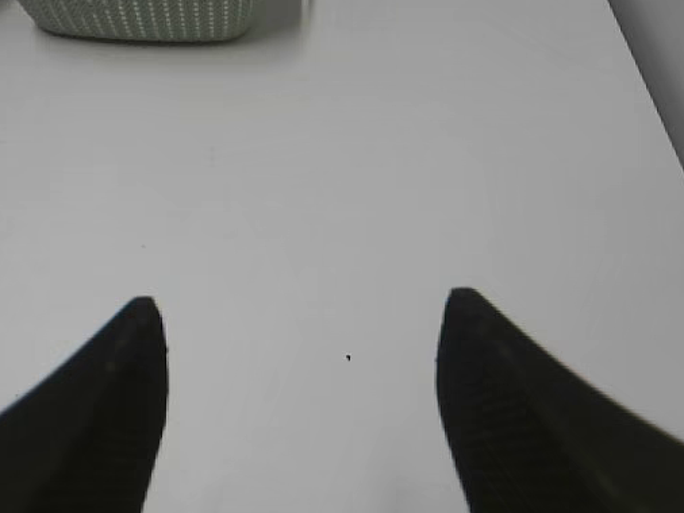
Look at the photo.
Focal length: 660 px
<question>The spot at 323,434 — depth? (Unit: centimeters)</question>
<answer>Roughly 34.3 centimeters.</answer>
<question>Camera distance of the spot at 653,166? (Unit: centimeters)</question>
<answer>It's roughly 45.8 centimeters from the lens.</answer>
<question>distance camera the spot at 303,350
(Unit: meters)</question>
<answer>Roughly 0.366 meters from the viewpoint.</answer>
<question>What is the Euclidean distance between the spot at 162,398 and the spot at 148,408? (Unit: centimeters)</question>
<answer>approx 1.0 centimeters</answer>
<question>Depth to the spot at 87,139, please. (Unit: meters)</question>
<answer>Somewhere near 0.442 meters.</answer>
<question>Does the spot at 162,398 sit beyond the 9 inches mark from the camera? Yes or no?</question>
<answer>no</answer>
